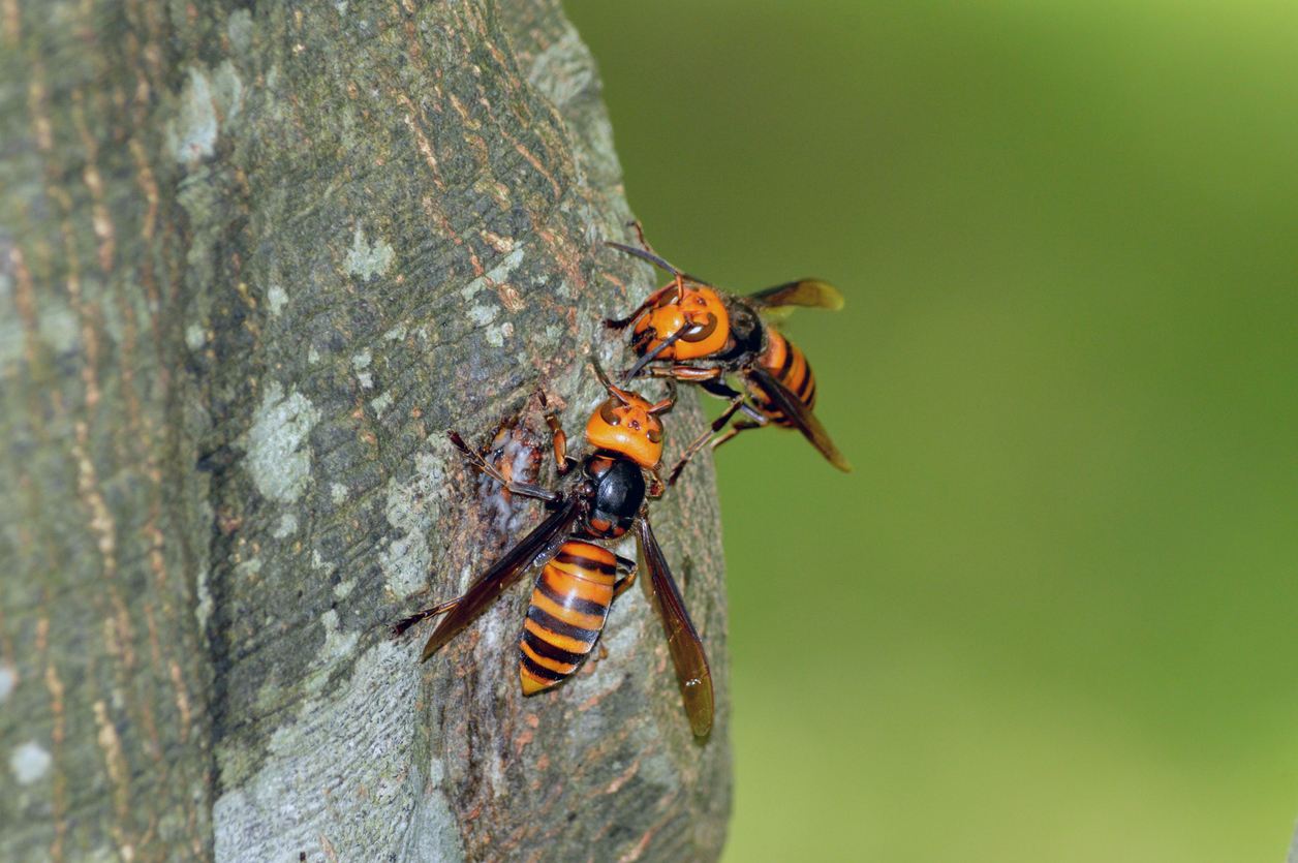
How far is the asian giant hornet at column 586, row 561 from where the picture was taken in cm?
14.3
